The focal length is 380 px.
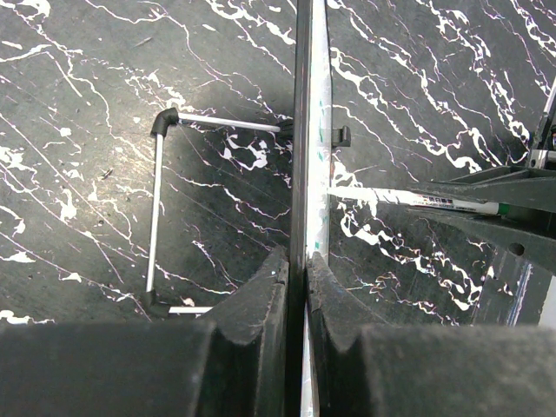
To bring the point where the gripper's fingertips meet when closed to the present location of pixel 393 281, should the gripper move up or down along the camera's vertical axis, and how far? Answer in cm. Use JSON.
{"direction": "down", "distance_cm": 5.6}

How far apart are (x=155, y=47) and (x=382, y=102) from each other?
0.226 m

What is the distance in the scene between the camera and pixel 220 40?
0.324m

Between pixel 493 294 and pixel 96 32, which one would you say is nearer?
pixel 96 32

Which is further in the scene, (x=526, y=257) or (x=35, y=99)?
(x=35, y=99)

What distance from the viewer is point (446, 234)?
419mm

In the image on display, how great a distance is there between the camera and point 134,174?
29.0 cm

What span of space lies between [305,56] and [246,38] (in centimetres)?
22.9

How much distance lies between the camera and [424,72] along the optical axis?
0.420 m

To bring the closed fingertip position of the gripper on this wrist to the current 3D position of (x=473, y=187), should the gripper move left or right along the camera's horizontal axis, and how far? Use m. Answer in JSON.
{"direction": "right", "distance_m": 0.121}

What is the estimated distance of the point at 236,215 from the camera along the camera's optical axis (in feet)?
1.050

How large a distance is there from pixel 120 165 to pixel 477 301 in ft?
1.348

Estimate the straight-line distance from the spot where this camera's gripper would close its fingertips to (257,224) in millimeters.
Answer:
180

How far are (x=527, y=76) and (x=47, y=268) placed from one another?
1.988 feet

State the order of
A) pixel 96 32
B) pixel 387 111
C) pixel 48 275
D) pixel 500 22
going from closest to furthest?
1. pixel 48 275
2. pixel 96 32
3. pixel 387 111
4. pixel 500 22

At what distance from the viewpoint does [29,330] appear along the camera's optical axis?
0.035 m

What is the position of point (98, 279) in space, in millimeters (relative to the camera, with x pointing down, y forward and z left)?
(51, 276, 128)

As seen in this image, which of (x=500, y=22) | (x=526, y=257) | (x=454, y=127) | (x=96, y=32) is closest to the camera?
(x=526, y=257)

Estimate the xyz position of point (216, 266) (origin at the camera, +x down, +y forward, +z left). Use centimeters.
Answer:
(4.7, 31.0, 4.9)

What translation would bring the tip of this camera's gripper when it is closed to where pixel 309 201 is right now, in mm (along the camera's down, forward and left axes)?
(-21, -17, -4)

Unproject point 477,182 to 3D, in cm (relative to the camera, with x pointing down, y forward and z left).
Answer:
(-1.7, 24.6, -13.6)

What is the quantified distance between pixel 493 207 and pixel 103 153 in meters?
0.283

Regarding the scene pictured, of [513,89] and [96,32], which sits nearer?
[96,32]

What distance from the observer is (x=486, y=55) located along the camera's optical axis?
46.7 cm

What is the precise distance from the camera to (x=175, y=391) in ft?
0.099

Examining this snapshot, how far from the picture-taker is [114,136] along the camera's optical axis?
11.27 inches

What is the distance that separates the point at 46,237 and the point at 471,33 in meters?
0.507
